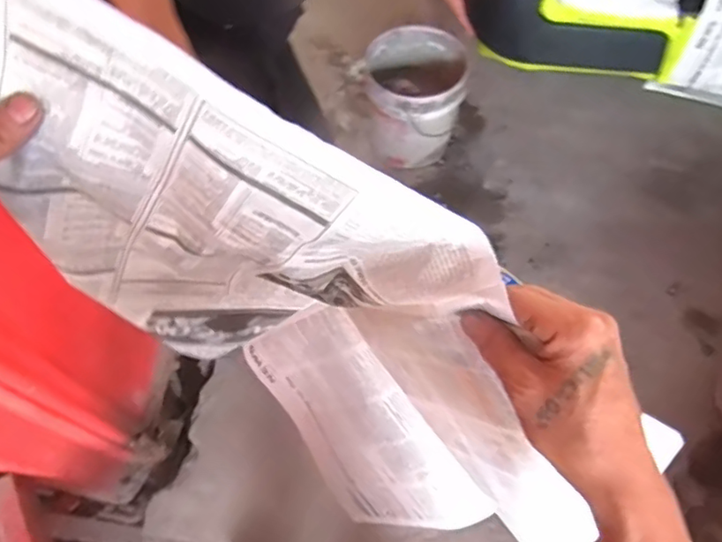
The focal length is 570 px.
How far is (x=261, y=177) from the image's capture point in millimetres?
326

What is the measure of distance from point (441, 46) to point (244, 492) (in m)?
1.323

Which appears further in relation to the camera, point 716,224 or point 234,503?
point 716,224

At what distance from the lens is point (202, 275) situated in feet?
1.674

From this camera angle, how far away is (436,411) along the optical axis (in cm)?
54.3

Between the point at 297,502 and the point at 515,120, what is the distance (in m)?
1.291

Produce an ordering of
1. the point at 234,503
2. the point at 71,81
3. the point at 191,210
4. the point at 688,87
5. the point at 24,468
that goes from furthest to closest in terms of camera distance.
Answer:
the point at 234,503, the point at 688,87, the point at 24,468, the point at 191,210, the point at 71,81

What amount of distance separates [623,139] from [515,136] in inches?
12.59

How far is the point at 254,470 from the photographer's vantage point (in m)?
1.389

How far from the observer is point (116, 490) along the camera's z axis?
139.4 cm

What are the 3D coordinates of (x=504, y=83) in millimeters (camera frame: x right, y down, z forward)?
(446, -584, 1763)

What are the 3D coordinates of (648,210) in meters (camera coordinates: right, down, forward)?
(0.862, -0.181, 1.701)

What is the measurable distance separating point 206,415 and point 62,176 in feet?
3.783

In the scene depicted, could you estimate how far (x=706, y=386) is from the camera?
4.887 ft

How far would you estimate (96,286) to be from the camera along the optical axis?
48.3 cm

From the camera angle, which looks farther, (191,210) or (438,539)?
(438,539)

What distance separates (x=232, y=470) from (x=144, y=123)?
1.217 m

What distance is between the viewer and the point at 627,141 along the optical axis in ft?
5.602

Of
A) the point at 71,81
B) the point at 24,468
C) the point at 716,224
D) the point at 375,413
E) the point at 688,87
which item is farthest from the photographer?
the point at 716,224

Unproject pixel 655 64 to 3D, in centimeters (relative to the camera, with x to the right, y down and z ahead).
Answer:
(62.1, -43.5, 119.5)

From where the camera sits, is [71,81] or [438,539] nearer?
[71,81]

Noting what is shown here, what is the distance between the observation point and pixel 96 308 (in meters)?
0.972

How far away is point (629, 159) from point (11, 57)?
1.744 metres
